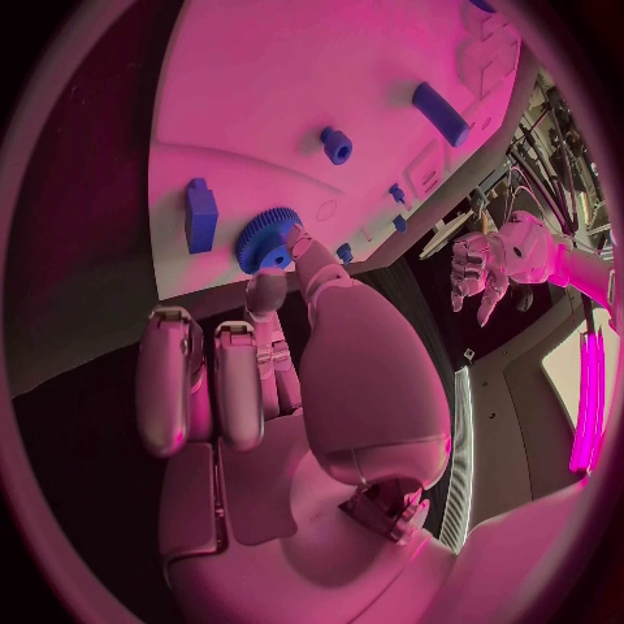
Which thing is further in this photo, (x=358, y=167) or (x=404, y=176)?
(x=404, y=176)

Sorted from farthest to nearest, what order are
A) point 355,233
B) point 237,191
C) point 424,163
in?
point 355,233 > point 424,163 > point 237,191

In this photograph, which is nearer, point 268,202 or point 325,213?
point 268,202

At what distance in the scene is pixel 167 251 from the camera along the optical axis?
9.2cm

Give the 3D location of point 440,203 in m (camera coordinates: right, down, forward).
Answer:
(0.335, -0.218, 0.334)

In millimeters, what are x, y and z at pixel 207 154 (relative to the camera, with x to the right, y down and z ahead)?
(-47, -60, 62)

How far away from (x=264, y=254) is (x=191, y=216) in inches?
2.51

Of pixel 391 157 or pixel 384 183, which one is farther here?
pixel 384 183

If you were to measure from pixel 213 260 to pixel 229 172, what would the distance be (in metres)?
0.068

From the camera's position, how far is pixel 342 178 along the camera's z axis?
117 millimetres

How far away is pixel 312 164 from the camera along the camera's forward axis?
92mm

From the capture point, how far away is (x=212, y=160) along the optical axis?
66 millimetres

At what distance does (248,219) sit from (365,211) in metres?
0.148

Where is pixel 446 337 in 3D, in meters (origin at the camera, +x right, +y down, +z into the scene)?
(2.005, 0.294, 2.043)

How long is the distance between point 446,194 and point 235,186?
455 millimetres

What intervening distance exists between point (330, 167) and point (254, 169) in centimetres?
5.0

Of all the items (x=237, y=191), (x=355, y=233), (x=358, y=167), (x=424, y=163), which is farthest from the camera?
(x=355, y=233)

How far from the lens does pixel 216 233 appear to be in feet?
0.351

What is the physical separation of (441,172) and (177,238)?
315 millimetres

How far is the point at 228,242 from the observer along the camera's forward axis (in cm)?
12.2

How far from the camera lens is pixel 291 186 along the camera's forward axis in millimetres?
111

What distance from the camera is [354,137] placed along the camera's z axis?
8.6 cm

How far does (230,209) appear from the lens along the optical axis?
99mm
